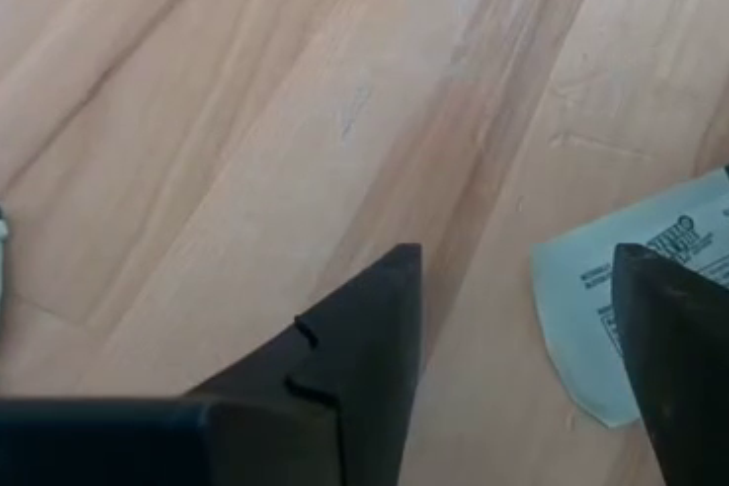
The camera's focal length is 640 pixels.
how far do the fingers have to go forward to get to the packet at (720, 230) The forward offset of the packet at (720, 230) from the gripper's fingertips along the tool axis is 0.9 in.
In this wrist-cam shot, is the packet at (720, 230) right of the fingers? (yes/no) yes
